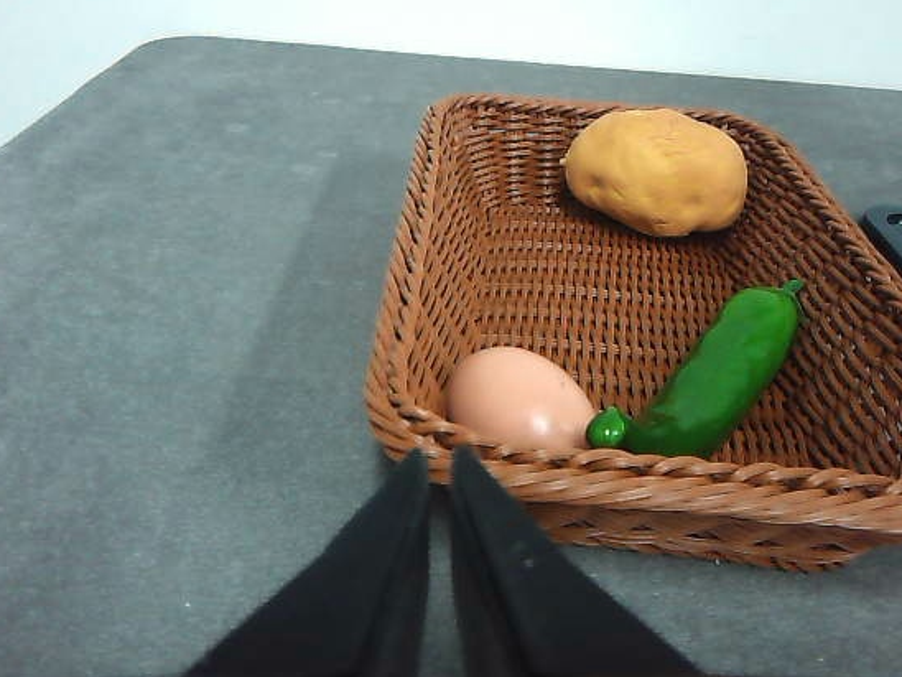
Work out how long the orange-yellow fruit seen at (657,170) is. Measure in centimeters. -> 9.2 cm end to end.
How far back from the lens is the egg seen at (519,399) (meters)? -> The egg seen at (519,399) sits about 0.241 m away.
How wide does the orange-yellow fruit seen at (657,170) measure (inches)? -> Best guess: 2.5 in.
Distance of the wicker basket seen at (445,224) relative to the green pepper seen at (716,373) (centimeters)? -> Approximately 12.7 cm.
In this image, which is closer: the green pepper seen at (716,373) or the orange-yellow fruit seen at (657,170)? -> The green pepper is nearer the lens.
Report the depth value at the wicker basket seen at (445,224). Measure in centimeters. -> Somewhere near 32.8 cm.
